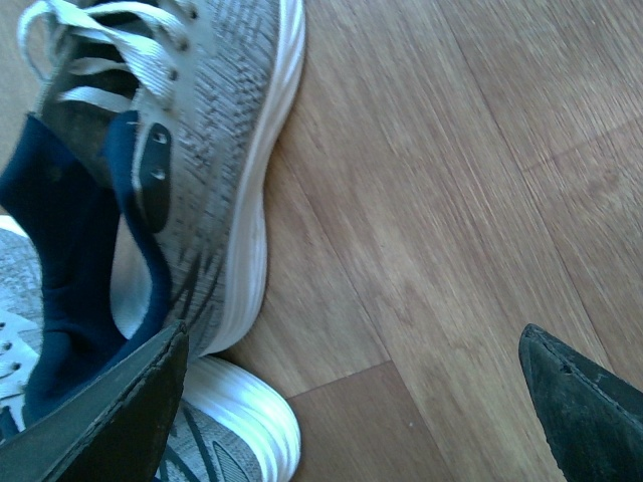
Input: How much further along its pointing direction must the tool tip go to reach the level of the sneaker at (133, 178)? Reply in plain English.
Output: 4.6 centimetres or so.
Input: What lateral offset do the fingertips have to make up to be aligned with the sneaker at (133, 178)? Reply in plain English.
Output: 6.9 centimetres to the left, roughly.
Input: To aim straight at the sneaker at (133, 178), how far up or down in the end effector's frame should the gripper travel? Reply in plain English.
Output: Go 2.4 centimetres up.
